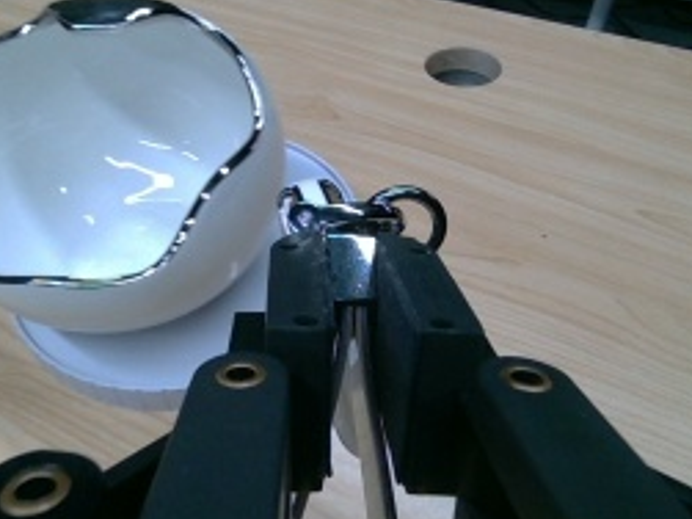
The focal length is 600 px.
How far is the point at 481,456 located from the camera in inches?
2.91

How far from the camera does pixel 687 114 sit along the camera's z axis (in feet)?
1.192

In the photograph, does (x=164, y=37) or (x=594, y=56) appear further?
(x=594, y=56)

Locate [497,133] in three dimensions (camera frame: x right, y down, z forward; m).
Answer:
(0.086, -0.072, 0.353)

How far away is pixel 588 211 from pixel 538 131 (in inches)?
2.66

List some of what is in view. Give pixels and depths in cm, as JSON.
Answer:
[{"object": "glaze", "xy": [117, 180], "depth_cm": 27.1}]

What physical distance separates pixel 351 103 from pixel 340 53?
0.201 feet

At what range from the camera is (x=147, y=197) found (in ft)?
0.890

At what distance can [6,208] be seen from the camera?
252mm

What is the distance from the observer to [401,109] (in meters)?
0.371

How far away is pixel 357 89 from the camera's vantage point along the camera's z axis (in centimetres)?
38.5

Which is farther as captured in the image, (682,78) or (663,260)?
(682,78)

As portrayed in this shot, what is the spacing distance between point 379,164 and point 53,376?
19.8cm

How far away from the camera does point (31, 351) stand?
9.97 inches

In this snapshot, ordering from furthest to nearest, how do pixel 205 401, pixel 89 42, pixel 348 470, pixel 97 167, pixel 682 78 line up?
pixel 682 78 > pixel 97 167 > pixel 89 42 > pixel 348 470 > pixel 205 401

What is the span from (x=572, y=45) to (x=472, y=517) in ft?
1.342

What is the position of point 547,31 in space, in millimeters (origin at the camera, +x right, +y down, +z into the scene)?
(140, -160, 432)

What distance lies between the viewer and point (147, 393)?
0.226 m
